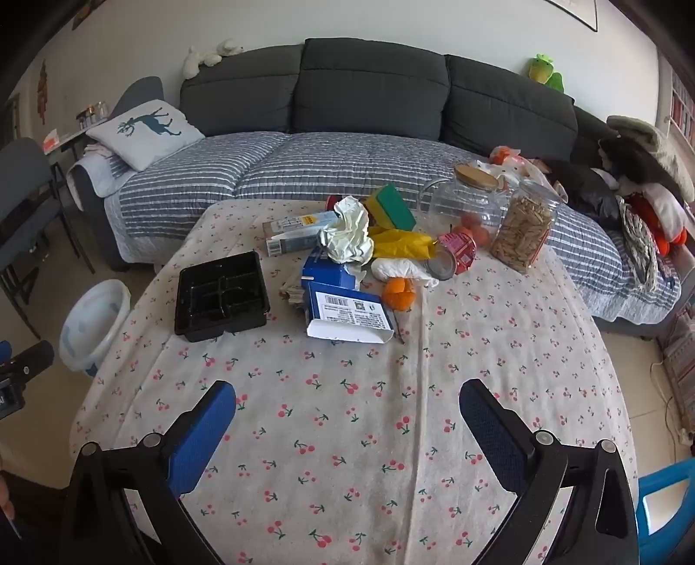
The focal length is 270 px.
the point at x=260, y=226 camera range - 45.5cm
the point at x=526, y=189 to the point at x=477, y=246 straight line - 14.4cm
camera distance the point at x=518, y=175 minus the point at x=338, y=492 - 45.1cm
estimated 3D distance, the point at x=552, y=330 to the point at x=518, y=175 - 58.3cm
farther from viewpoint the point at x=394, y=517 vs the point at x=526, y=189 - the point at x=526, y=189
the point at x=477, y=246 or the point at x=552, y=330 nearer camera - the point at x=552, y=330
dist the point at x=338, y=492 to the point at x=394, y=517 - 5.4cm
